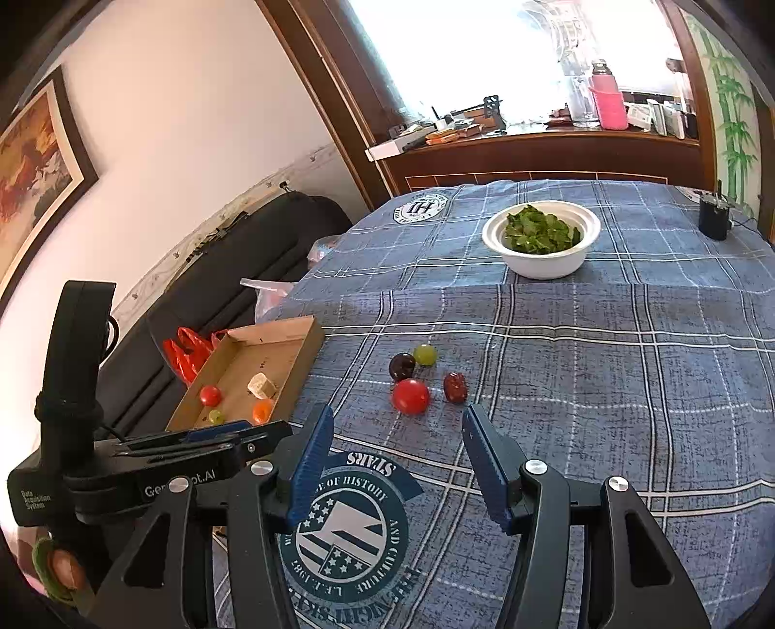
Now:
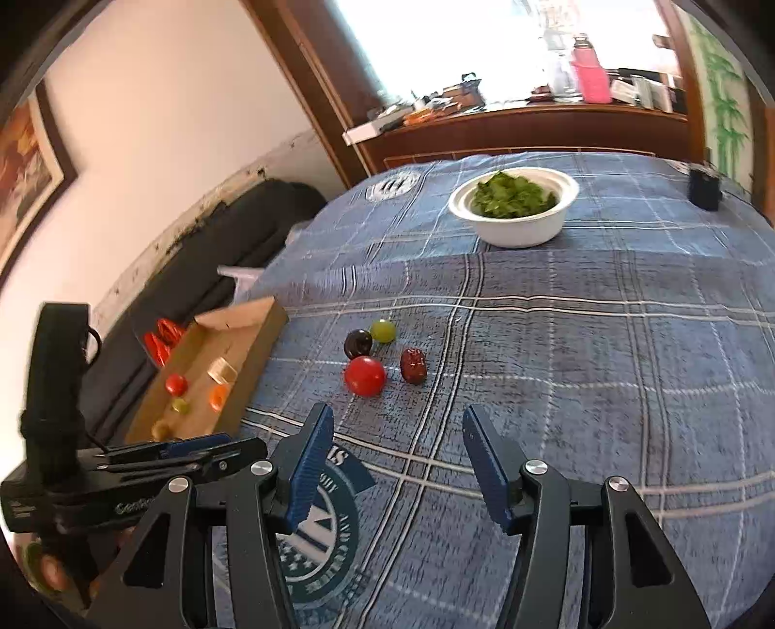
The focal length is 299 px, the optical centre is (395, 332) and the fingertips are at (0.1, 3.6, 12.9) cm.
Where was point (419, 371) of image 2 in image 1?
[461, 393]
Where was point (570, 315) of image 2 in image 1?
[591, 344]
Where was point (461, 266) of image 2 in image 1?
[494, 295]
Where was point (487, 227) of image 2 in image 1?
[518, 261]
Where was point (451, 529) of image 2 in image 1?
[492, 529]
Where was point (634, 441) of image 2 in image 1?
[644, 453]
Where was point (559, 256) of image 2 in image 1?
[582, 289]
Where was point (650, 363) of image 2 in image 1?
[658, 387]
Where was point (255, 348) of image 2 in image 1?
[297, 366]
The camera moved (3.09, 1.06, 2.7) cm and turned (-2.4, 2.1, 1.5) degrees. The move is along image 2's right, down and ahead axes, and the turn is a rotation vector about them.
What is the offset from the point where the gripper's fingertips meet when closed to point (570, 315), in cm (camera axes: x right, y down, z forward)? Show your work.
Same point in image 1: (591, 344)
Lens distortion: too large to triangulate
Depth by eye ~ 21.6 cm
Right of the camera ~ 14.4 cm
Down from the camera ~ -1.4 cm
From the fingertips = (right, down, depth) - fingertips = (14.4, -1.4, 21.6) - (0.1, 3.6, 12.9) = (14.3, -5.0, 8.7) cm
Would closing now pinch that exact spot? no
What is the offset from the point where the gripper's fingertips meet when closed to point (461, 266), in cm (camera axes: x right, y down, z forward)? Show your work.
Same point in image 1: (494, 295)
Lens distortion: too large to triangulate
Depth by eye ~ 30.5 cm
Right of the camera ~ 6.9 cm
Down from the camera ~ -7.0 cm
From the fingertips = (right, down, depth) - fingertips = (6.9, -7.0, 30.5) - (0.1, 3.6, 12.9) = (6.8, -10.6, 17.6) cm
Would closing now pinch that exact spot? no
